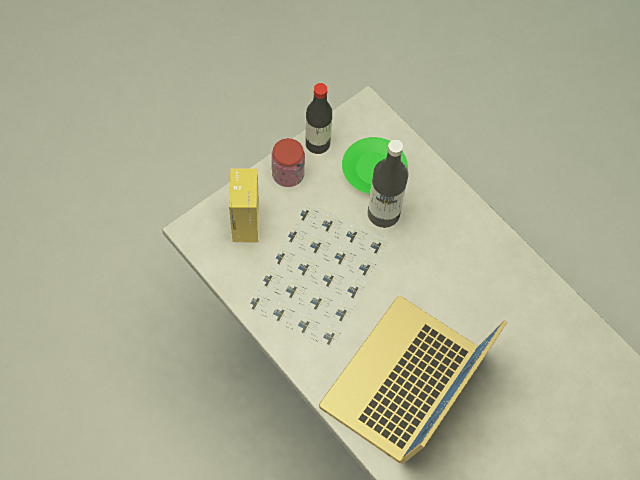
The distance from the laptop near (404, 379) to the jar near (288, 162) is 0.55 m.
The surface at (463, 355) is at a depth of 2.31 m.
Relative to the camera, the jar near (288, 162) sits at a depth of 2.40 m.
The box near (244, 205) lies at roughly 2.28 m from the camera.
